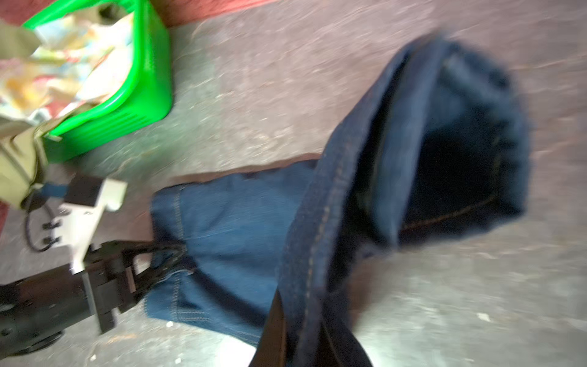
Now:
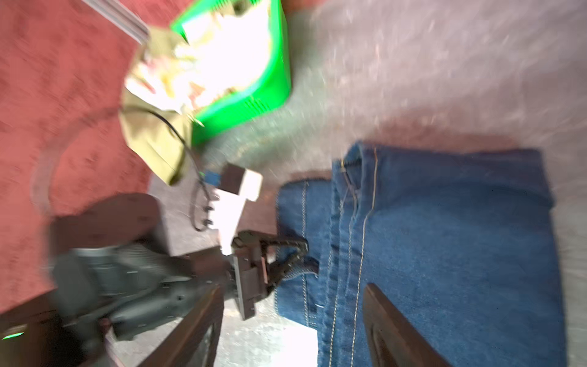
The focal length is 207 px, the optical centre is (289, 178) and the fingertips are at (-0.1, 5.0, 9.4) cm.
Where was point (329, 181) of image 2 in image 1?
[201, 184]
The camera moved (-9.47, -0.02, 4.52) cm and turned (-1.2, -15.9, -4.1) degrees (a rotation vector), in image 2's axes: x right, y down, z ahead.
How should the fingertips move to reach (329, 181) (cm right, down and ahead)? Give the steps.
Same point in image 1: (201, 184)
Lens distortion: small
With the camera's turn undone = (201, 184) rotated by (1.2, 15.9, 4.1) degrees = (263, 175)
Shift in x = 263 − 329 = -66 px
Pixels from centre = 263 − 289 = -26 px
Depth = (focal length × move right − pixels from centre × move ahead) ÷ shift = (207 × (-9.47) − (-26) × 4.52) ÷ (-66) = (-1960.29 − (-117.52)) ÷ (-66) = -1842.77 ÷ (-66) = 27.9 cm
Right of the camera = (x − centre x) × depth ÷ focal length = (329 − 289) × 27.9 ÷ 207 = 5.4 cm
Down from the camera = (y − centre y) × depth ÷ focal length = (181 − 178) × 27.9 ÷ 207 = 0.4 cm
From the fingertips = (right, down, depth) − fingertips = (5.4, 0.4, 27.9) − (-0.1, 5.0, 9.4) = (5.5, -4.6, 18.5) cm
Between the fingers? no
